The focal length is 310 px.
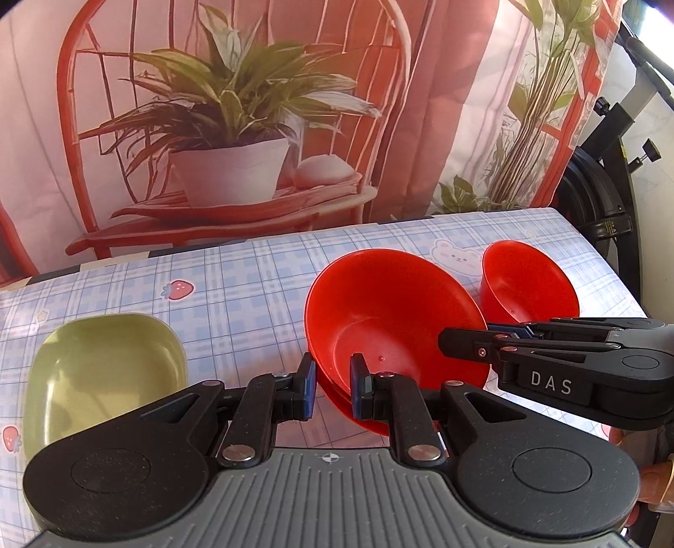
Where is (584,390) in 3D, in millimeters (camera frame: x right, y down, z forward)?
(96, 40, 86)

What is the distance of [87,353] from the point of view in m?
0.193

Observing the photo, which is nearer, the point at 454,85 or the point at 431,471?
the point at 431,471

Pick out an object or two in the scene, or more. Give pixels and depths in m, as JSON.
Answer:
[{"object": "green squarish plate", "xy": [105, 371], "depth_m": 0.196}, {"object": "checked tablecloth", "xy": [236, 287], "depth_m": 0.278}, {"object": "wide red bowl", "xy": [392, 312], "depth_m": 0.212}]

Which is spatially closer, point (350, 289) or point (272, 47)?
point (350, 289)

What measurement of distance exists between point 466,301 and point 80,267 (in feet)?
1.303

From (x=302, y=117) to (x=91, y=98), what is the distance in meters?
0.245

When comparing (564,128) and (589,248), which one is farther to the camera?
(564,128)

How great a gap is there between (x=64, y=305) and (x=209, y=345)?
17.6 cm

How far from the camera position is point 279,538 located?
37 mm

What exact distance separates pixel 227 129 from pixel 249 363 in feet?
0.818

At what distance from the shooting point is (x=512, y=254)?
28.6 cm

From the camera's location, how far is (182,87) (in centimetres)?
24.8

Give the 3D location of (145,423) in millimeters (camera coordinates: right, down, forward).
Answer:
(-46, 35, 63)

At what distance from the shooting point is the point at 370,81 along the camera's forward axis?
31.9cm

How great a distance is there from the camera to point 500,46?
0.302 metres

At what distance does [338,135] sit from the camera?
37.2 cm

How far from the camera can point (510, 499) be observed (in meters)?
0.040
